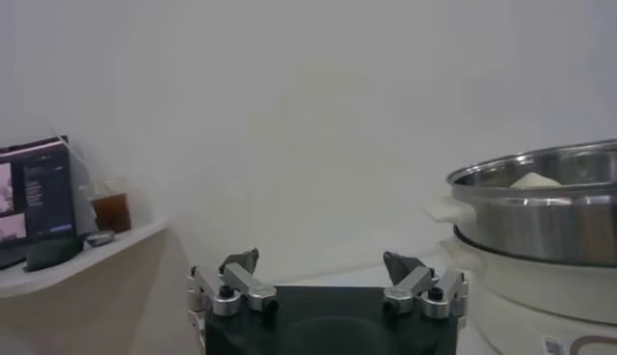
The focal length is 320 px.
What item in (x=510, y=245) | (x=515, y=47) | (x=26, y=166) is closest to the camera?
(x=510, y=245)

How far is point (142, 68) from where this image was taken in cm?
71.9

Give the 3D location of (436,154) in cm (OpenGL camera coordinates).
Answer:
(28.3, 5.4, -71.1)

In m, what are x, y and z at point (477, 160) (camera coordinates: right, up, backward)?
(0.374, 0.041, -0.704)

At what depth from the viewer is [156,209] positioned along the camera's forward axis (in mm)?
768

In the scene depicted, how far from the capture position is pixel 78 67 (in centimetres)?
72.3

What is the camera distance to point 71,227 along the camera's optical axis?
72.0cm

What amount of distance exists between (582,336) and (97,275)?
3.085 feet

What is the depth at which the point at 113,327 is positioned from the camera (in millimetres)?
816

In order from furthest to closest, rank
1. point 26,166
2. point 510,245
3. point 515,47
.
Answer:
point 26,166 → point 515,47 → point 510,245

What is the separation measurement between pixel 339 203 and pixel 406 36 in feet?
1.290

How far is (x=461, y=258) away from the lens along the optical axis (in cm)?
39.1

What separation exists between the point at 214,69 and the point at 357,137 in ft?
1.167

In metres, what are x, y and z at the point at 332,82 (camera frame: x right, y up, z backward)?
(0.049, 0.213, -0.703)

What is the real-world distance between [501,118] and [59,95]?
1.006 meters

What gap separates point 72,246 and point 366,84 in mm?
639

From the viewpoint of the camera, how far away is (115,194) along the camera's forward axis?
69.9cm

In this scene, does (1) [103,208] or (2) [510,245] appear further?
(1) [103,208]

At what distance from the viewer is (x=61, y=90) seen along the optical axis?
0.733m

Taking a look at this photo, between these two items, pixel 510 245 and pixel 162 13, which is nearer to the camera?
pixel 510 245

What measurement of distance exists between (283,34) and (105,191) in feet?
1.735

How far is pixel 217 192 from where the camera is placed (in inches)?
29.74
